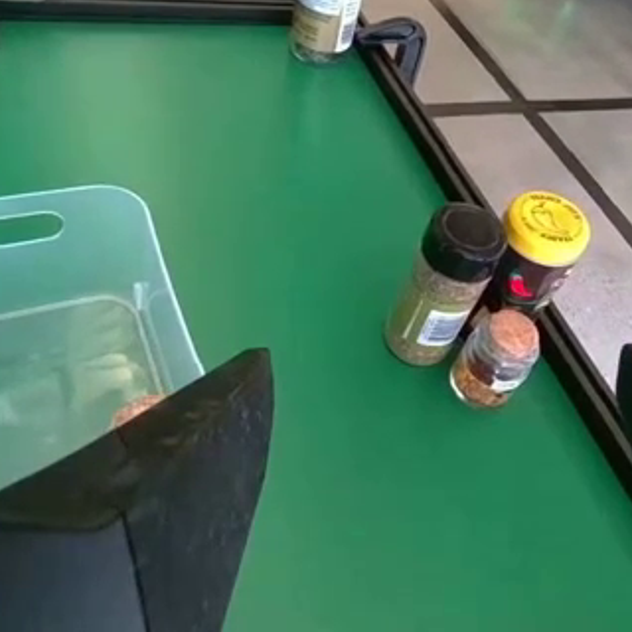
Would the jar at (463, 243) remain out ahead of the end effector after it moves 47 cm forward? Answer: no
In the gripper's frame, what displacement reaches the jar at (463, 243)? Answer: right: 3.5 cm; down: 5.0 cm; forward: 23.3 cm
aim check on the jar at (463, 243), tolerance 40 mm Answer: no
